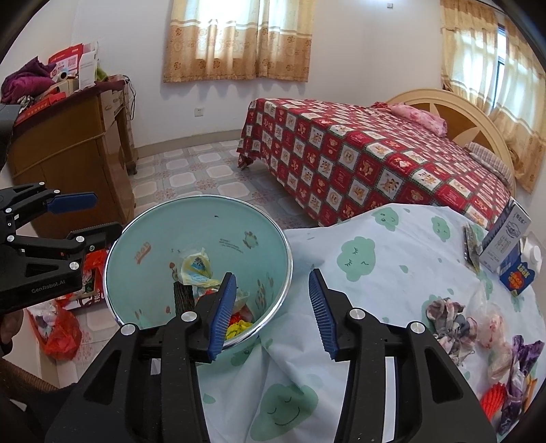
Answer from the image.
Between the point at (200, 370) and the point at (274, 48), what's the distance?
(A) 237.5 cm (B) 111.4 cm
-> A
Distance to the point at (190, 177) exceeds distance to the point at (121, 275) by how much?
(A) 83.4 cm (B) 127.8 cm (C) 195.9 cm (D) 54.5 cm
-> B
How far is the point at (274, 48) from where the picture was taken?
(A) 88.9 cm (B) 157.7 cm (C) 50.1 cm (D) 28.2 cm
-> B
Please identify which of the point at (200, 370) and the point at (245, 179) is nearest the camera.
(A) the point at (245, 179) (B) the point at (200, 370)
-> B
